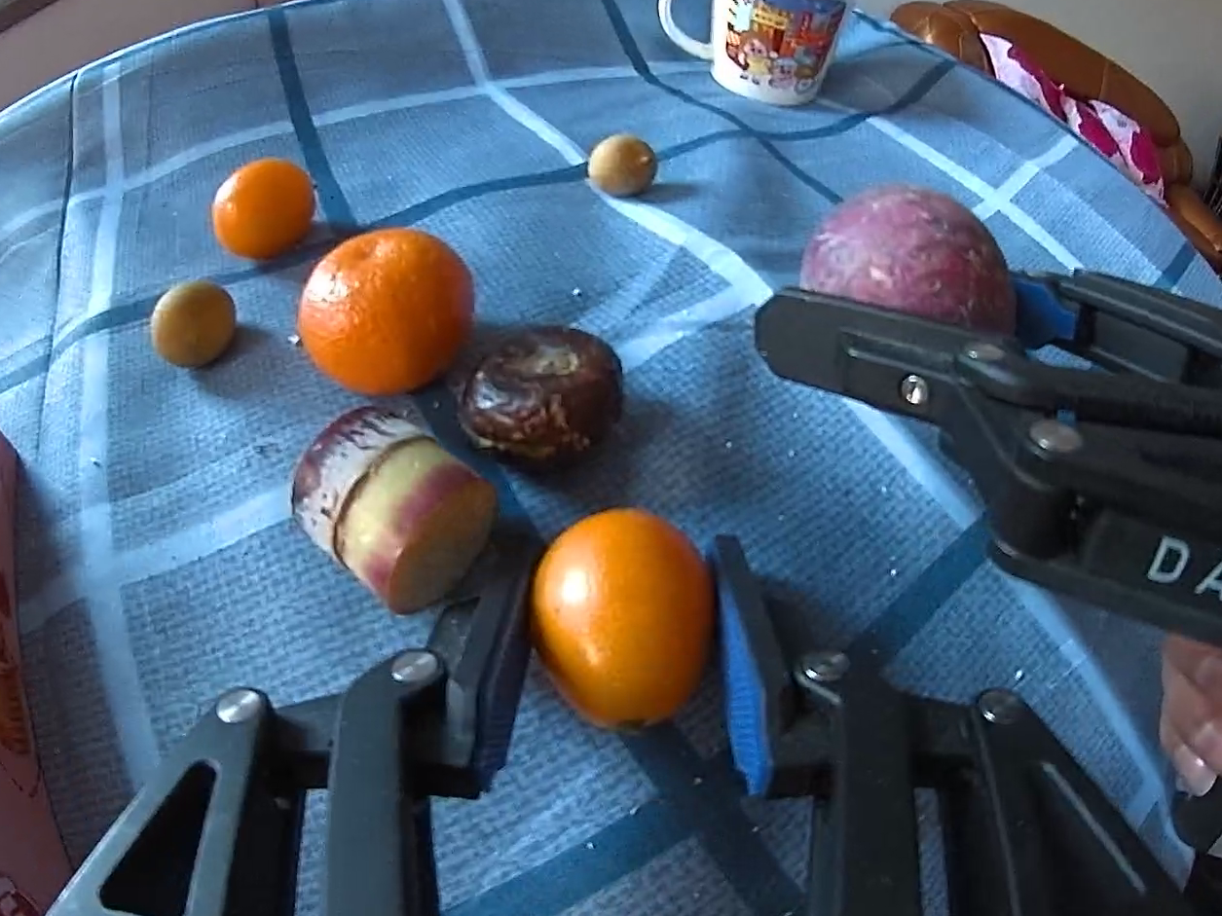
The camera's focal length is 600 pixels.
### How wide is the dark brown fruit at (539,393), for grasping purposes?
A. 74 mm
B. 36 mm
B.

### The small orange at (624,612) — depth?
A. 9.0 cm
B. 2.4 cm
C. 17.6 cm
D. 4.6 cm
A.

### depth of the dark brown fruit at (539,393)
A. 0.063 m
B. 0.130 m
B.

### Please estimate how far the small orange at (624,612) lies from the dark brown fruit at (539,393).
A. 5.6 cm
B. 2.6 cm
A.

